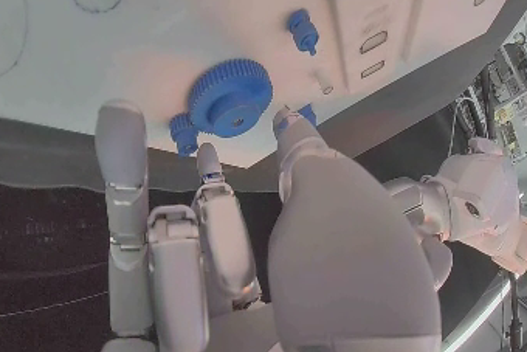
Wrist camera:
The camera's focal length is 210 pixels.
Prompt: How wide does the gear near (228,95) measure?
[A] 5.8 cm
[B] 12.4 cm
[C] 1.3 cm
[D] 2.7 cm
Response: A

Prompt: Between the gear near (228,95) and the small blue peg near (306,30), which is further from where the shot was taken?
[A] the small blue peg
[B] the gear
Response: B

